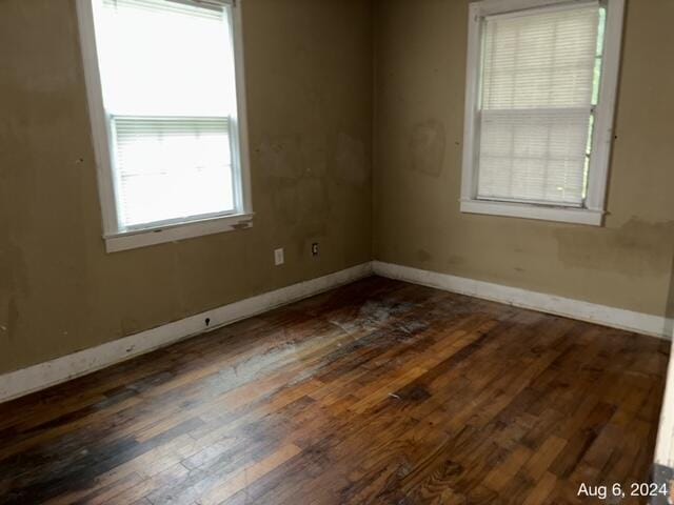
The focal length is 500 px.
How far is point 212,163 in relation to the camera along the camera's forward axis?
3.43 metres

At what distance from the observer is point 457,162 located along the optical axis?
4109mm

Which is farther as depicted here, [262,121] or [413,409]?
[262,121]

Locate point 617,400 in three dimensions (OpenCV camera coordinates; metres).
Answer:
(1.45, 0.76, 2.59)

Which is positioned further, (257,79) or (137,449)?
(257,79)

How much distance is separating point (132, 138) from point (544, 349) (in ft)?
9.34

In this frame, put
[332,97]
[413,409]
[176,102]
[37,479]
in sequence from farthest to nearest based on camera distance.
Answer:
[332,97] → [176,102] → [413,409] → [37,479]

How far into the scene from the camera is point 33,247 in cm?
267

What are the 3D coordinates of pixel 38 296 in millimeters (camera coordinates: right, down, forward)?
(-1618, 237, 2725)

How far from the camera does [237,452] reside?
2217 millimetres

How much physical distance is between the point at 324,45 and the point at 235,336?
2387 mm

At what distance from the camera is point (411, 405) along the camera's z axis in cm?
257

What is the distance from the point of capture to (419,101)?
426cm

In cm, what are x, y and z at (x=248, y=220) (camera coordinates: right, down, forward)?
(-65, -23, 367)

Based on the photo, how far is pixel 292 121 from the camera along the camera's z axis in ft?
12.8

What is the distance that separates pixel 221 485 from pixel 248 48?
277 centimetres

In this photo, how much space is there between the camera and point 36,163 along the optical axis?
2631mm

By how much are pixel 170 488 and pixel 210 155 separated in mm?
2135

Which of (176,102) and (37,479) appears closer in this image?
(37,479)

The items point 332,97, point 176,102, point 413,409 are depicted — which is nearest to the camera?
point 413,409

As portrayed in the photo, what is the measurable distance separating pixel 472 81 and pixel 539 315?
1.86 metres

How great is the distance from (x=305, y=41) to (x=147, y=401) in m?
2.81

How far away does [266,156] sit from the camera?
373 cm
